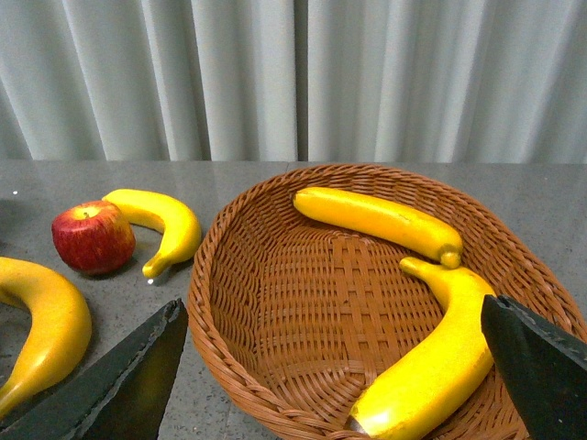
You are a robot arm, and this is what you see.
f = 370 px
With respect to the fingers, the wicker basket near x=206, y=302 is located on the left.
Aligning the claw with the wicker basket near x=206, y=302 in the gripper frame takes 66 millimetres to the left and 98 millimetres down.
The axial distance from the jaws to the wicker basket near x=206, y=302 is 109 millimetres.
